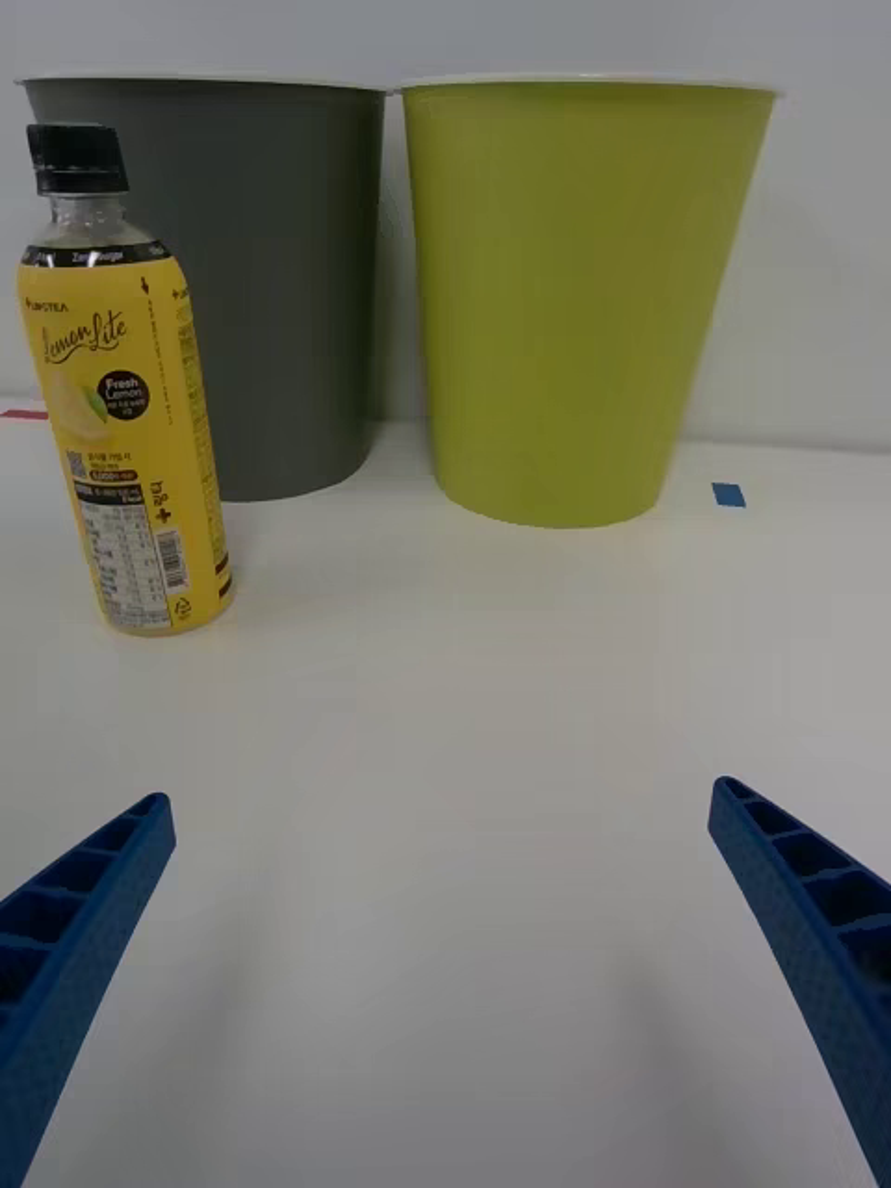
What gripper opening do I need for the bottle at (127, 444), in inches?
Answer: I'd say 2.5 in.
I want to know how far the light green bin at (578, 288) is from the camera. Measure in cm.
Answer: That's 37.1 cm.
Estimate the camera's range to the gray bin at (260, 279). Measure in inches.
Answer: That's 15.7 in.
